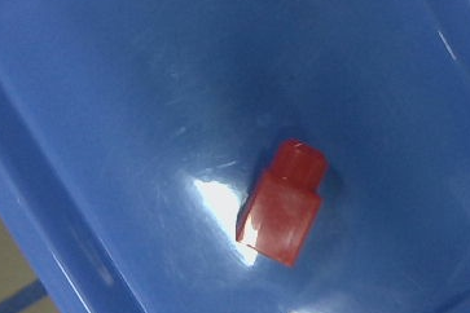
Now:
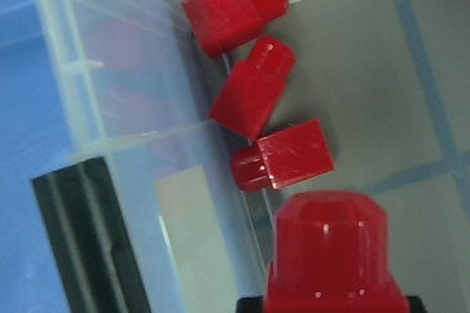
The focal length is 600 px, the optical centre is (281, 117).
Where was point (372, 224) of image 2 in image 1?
moved
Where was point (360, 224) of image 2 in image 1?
moved
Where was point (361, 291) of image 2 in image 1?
moved
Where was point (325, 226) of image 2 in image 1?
moved
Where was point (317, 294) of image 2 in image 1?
moved
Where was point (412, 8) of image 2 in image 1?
out of view
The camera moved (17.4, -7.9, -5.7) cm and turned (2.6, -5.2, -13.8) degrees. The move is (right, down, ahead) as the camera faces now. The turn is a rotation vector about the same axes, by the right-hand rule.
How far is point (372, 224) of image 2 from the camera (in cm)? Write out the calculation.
Match in image 1: it moved, so can't triangulate
Estimated depth ≈ 13.6 cm
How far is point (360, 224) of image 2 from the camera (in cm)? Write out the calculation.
Match in image 1: it moved, so can't triangulate
Estimated depth ≈ 13.5 cm
